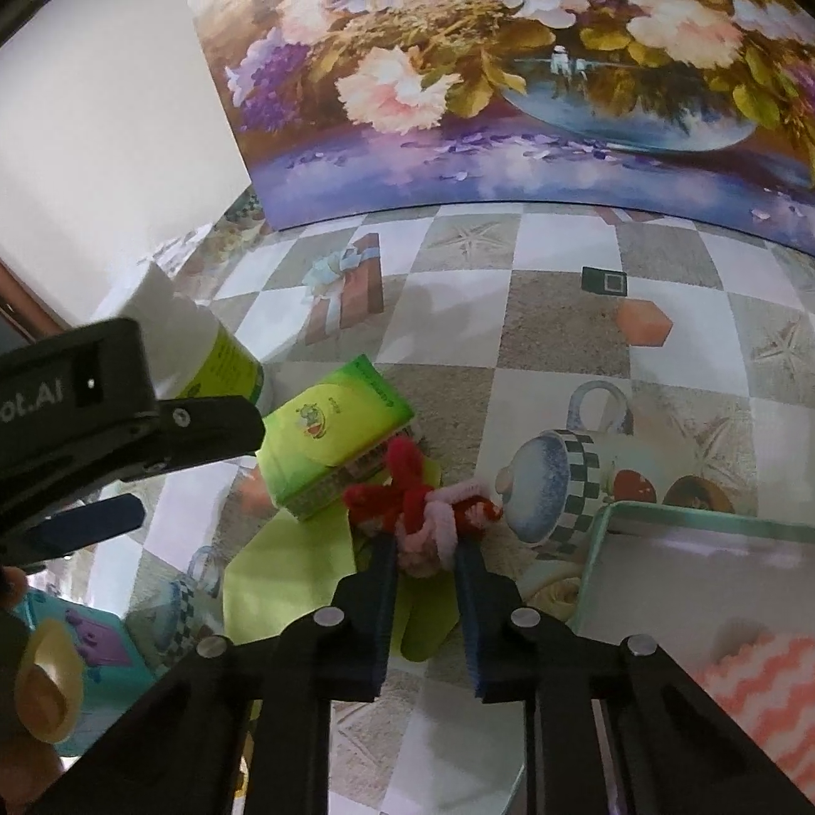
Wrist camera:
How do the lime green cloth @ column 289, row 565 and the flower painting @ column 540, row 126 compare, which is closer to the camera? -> It looks like the lime green cloth is nearer.
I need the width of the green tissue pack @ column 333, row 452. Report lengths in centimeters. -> roughly 6.3 cm
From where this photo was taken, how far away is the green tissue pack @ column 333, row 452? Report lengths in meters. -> 0.140 m from the camera.
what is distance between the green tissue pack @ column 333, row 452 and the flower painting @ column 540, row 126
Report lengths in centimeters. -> roughly 23.5 cm
